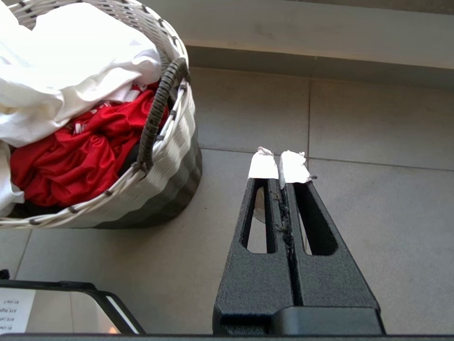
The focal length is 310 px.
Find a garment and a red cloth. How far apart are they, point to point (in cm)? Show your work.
Garment: at (30, 77), depth: about 31.7 cm
Red cloth: at (65, 167), depth: about 34.6 cm
Difference across the image: about 9.4 cm
Depth difference = 34.6 - 31.7 = 2.9 cm
Total distance = sqrt(difference across the image^2 + depth difference^2) = sqrt(9.4^2 + 2.9^2) = 9.8 cm
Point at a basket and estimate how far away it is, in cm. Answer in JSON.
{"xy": [145, 199], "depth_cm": 44.2}
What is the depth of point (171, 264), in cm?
64.3
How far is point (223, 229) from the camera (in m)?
0.669
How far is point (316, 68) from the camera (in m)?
0.773
